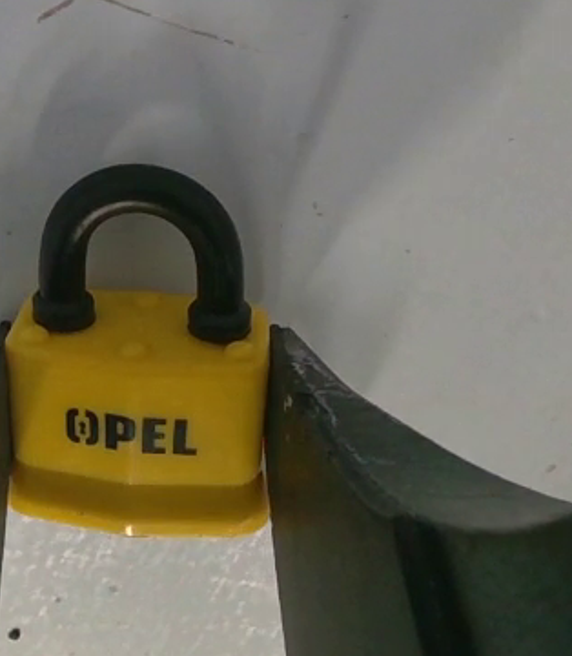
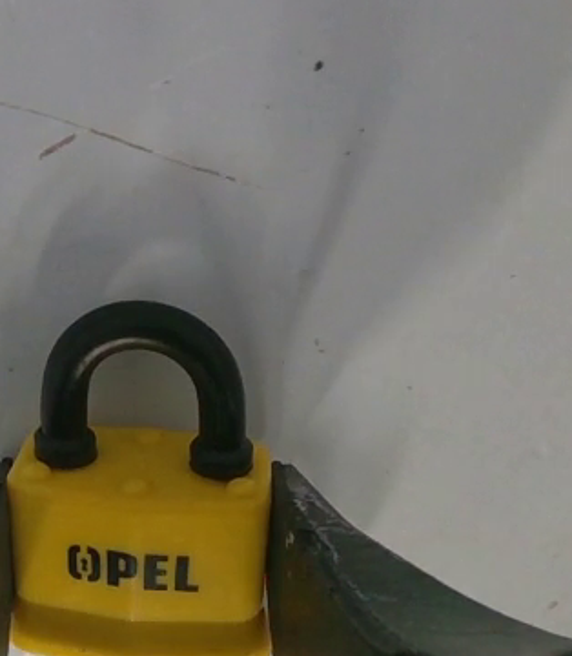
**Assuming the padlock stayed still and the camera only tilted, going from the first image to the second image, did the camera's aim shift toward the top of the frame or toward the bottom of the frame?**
Toward the top of the frame.

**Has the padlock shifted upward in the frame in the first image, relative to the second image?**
Yes.

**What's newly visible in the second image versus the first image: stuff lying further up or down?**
Up.

